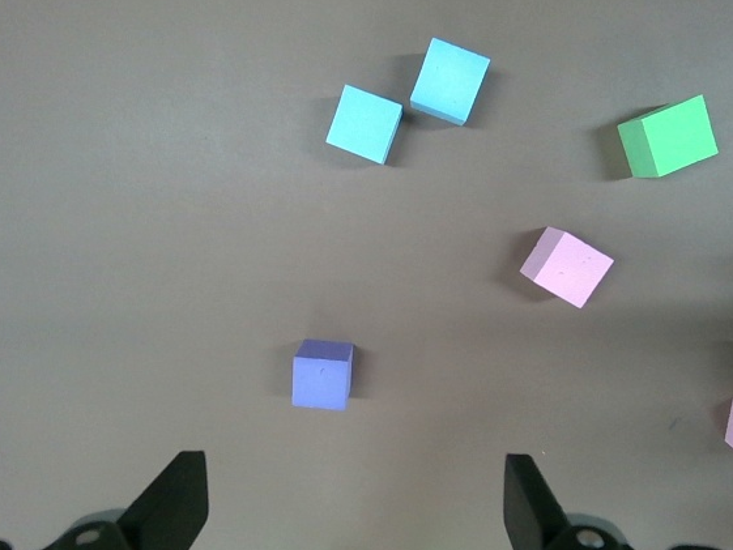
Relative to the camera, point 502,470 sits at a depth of 629mm.
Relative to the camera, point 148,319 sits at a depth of 628mm.
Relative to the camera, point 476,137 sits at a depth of 557mm.
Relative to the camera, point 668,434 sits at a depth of 603mm.
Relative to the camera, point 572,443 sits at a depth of 615mm.
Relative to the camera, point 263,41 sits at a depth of 557mm.
